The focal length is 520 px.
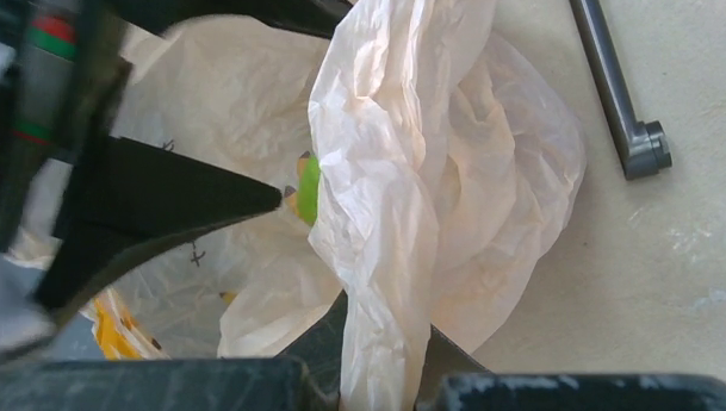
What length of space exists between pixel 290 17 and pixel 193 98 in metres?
0.169

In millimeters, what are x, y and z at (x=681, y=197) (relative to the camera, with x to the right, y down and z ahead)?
(155, -4, 244)

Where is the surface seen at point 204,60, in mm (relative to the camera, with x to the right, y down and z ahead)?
(-94, -87, 311)

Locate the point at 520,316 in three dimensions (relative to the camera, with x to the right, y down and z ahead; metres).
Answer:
(0.086, 0.060, 0.279)

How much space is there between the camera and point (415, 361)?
3.21 inches

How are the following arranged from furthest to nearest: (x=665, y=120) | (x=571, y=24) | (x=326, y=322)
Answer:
1. (x=571, y=24)
2. (x=665, y=120)
3. (x=326, y=322)

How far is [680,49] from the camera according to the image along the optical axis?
25.3 centimetres

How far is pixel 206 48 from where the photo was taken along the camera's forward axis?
30.8cm

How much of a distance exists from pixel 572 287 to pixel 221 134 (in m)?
0.224

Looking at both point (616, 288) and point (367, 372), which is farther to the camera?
point (616, 288)

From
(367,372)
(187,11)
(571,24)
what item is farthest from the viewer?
(571,24)

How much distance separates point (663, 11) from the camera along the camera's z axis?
0.259 meters

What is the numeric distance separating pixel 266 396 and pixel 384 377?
48 mm

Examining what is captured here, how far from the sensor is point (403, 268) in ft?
0.293

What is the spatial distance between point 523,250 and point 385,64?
0.102 m

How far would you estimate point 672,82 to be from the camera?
0.828 feet

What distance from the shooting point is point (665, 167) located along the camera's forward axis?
9.35 inches

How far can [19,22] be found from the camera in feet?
0.414

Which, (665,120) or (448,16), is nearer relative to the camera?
(448,16)

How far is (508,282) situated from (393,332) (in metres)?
0.110

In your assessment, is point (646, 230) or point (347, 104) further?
point (646, 230)

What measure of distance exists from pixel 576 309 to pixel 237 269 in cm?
19.6

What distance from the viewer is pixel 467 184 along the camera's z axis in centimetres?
15.5
